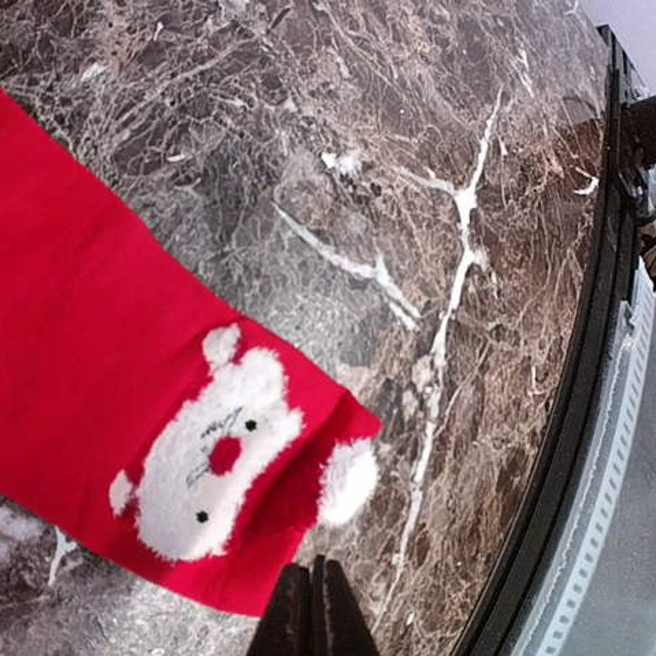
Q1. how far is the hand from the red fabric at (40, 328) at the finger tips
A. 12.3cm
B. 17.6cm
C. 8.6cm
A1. C

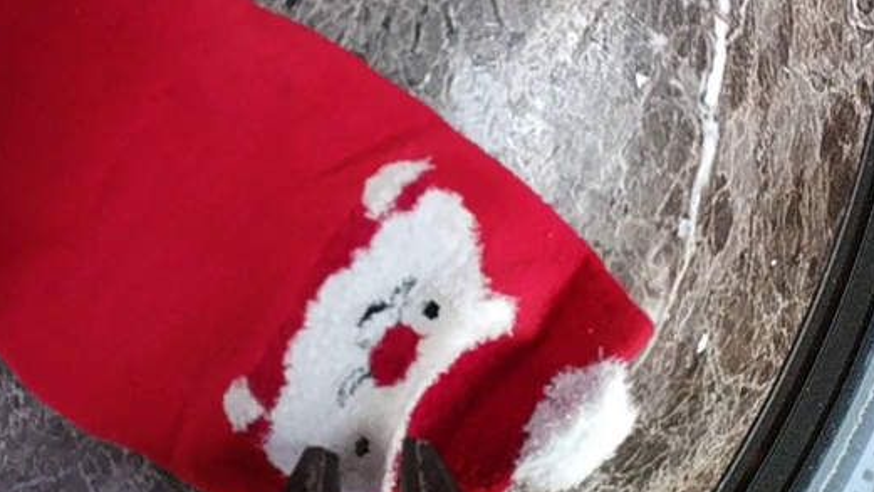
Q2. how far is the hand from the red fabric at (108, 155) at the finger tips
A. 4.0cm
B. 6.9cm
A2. B

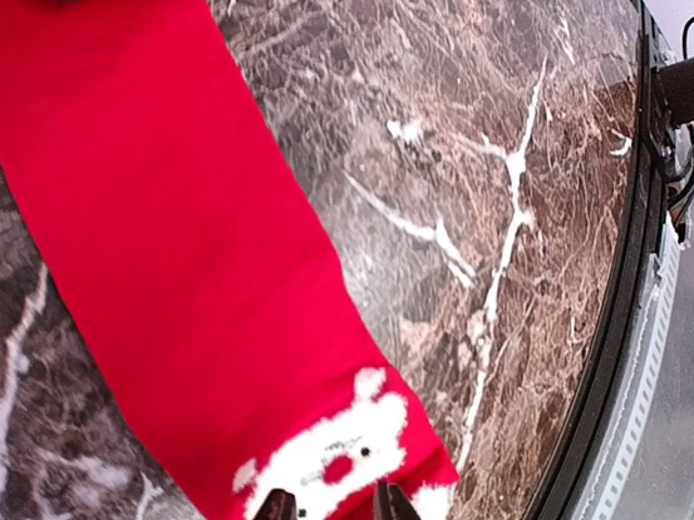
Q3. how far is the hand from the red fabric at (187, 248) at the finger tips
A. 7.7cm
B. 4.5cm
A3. A

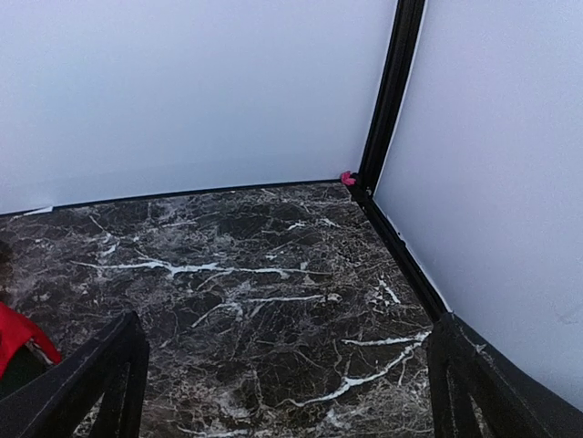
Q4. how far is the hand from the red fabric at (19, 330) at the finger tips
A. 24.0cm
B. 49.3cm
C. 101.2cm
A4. A

